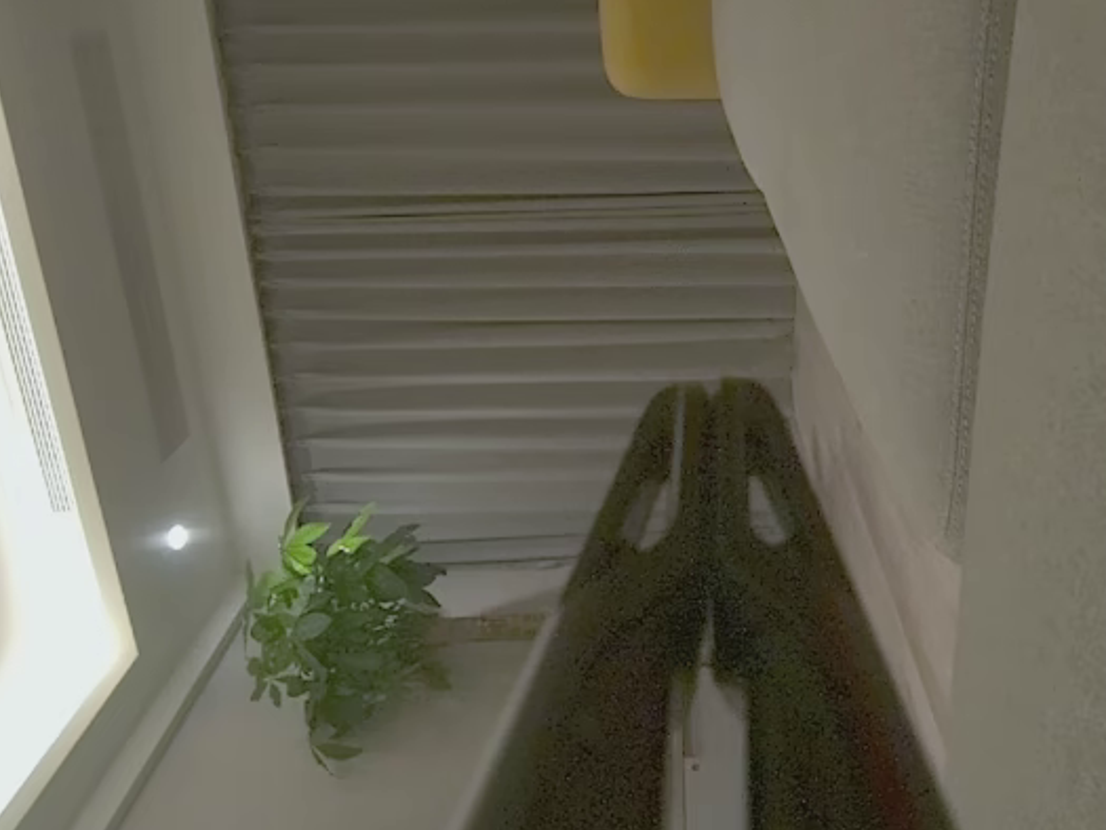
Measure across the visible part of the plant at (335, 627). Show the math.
True span ~ 69.2 cm
Edges: (255, 690), (420, 562)
Apparent span = sqrt((420 - 255)**2 + (690 - 562)**2) = 209 px
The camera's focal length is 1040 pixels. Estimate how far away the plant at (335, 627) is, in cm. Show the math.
Distance = focal length * true span / apparent span = 1040 * 69.2 / 209 = 344.3 cm
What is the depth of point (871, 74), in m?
0.67
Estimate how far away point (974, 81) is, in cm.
55.0
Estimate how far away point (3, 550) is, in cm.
295.7
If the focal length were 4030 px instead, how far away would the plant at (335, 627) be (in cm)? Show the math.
Distance = focal length * true span / apparent span = 4030 * 69.2 / 209 = 1334.3 cm
